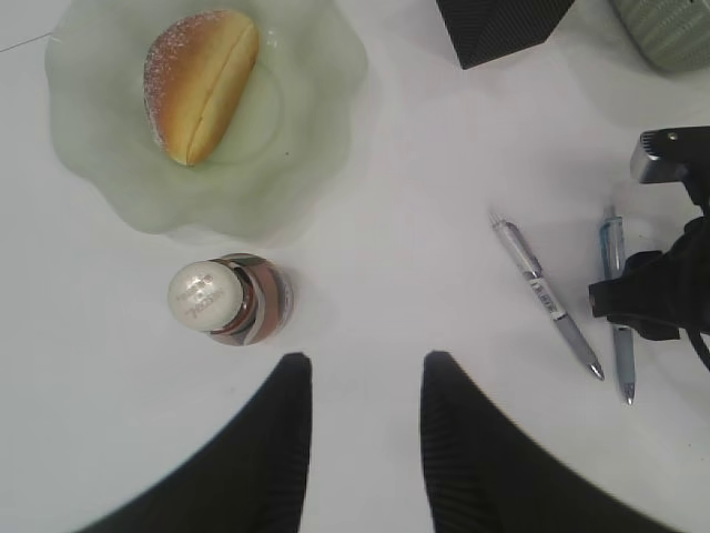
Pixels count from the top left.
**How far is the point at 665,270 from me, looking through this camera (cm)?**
29.0 centimetres

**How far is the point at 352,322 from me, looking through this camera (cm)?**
41.1 centimetres

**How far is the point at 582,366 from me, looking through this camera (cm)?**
41.0 centimetres

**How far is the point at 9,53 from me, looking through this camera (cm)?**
43.0 centimetres

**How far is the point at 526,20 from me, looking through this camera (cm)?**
38.2 centimetres

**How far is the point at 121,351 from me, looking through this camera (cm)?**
40.6 centimetres

